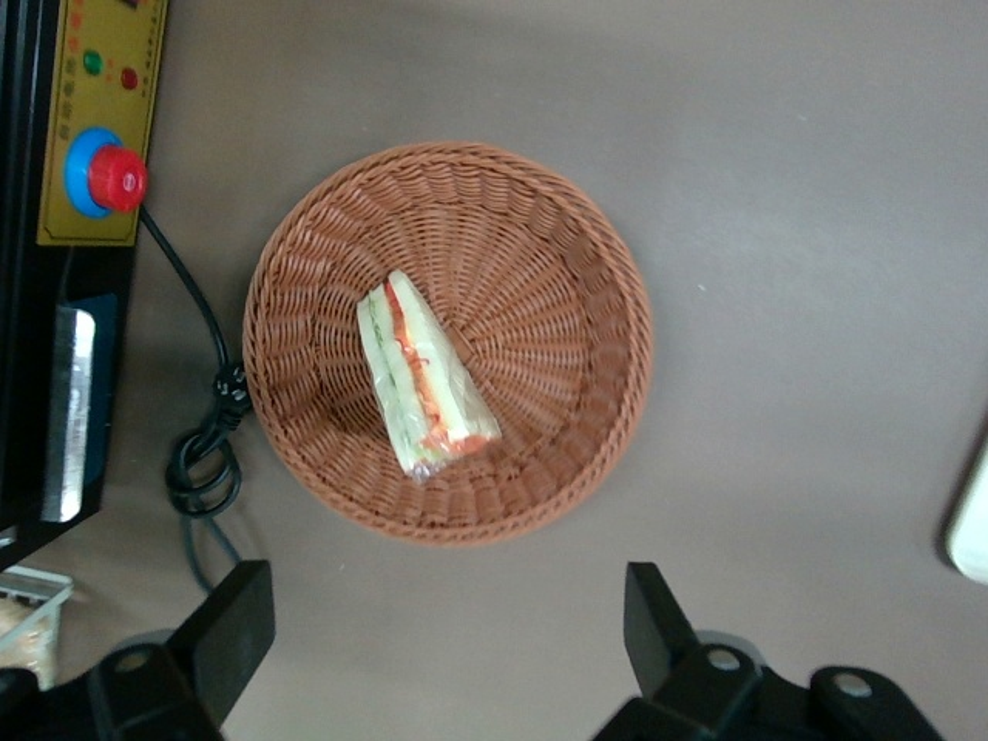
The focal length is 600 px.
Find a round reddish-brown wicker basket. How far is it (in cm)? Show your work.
Position in the image: (602, 263)
Endpoints: (243, 343), (652, 343)
Apparent size = 652 − 243 = 409 px
True size ≈ 29.1 cm
Distance from the camera = focal length × true size / apparent size = 600 × 29.1 / 409 = 42.7 cm
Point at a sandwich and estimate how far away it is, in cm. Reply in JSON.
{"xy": [420, 385], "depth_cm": 38.4}
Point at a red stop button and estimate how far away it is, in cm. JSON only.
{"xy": [119, 179], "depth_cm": 38.0}
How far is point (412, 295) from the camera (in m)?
0.42
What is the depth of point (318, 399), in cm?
47.7
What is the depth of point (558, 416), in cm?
47.6
